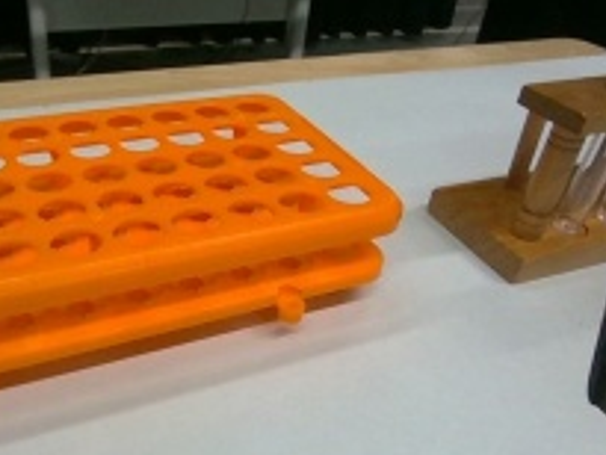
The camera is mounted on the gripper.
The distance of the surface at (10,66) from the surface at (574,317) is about 208.1 centimetres.
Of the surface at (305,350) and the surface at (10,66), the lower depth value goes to the surface at (305,350).
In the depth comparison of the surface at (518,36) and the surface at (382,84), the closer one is the surface at (382,84).
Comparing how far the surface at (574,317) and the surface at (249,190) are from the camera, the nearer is the surface at (249,190).
